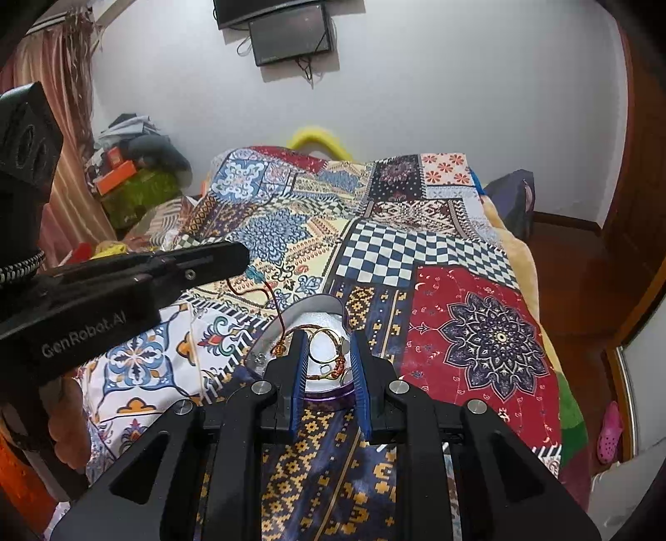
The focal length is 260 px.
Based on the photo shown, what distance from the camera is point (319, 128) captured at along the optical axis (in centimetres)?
122.6

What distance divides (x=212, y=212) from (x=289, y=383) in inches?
22.29

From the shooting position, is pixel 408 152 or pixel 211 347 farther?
pixel 408 152

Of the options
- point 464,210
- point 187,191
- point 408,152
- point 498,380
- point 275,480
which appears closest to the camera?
point 275,480

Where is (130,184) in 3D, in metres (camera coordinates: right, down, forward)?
(-1.179, -0.553, 1.168)

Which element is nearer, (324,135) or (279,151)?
(279,151)

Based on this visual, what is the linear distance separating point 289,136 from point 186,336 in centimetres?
134.0

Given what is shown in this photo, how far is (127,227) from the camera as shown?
1.346 meters

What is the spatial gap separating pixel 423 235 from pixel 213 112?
1514mm

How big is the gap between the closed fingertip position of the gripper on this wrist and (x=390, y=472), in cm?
10.6

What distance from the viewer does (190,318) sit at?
0.896 feet

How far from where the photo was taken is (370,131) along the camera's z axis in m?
1.185

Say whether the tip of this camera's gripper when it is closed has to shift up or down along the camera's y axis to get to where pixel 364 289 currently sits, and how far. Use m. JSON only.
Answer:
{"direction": "up", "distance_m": 0.022}

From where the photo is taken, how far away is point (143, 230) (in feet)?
3.221

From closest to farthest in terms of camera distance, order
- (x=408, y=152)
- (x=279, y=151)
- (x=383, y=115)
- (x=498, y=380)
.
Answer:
(x=498, y=380)
(x=279, y=151)
(x=383, y=115)
(x=408, y=152)

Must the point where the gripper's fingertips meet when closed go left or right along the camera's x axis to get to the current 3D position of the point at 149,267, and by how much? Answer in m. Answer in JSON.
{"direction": "left", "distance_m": 0.066}

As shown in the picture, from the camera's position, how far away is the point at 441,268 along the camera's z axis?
0.287m

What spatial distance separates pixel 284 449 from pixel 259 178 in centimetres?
58.2

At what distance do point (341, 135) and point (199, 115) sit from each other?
91.3cm

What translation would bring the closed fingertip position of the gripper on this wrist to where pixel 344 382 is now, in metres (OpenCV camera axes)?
(0.013, 0.039, 0.041)

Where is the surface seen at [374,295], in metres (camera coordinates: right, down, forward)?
(0.053, 0.020, 0.267)

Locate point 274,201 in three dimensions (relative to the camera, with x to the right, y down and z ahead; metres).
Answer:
(-0.113, -0.168, 0.559)

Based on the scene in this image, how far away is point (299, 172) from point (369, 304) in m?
0.501

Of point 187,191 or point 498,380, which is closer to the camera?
point 498,380

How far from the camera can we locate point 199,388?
210mm

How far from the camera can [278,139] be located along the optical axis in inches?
51.53

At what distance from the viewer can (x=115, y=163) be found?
41.33 inches
